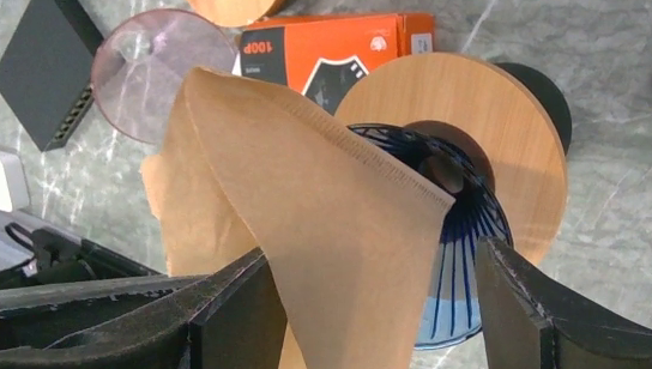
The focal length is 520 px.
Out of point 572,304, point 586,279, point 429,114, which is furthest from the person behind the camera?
point 586,279

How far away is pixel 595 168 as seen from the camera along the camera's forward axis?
33.0cm

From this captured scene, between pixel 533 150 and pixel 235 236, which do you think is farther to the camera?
pixel 533 150

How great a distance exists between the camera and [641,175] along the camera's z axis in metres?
0.315

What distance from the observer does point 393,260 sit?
5.89 inches

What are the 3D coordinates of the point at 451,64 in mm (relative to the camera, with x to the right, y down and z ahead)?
(54, -52, 220)

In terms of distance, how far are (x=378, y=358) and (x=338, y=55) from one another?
0.245 metres

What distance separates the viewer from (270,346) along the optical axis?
0.128 meters

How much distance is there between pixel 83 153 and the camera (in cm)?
63.3

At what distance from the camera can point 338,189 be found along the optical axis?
147 millimetres

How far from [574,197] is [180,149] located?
28.5 centimetres

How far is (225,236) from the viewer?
0.505 ft

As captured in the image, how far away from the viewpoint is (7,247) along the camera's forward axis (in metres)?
0.775

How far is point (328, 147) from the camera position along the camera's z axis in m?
0.153

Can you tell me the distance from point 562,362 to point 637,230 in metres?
0.316

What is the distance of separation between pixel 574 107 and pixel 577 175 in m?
0.048

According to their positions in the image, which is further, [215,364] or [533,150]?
[533,150]

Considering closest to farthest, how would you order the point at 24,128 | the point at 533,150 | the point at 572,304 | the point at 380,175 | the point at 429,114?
the point at 572,304, the point at 380,175, the point at 533,150, the point at 429,114, the point at 24,128

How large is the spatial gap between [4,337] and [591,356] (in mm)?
150

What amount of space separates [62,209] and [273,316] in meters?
0.637

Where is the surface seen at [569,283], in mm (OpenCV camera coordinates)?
(180, 73, 362)

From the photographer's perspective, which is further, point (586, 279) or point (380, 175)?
point (586, 279)

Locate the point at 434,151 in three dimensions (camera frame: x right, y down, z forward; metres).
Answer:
(0.050, -0.015, 0.233)
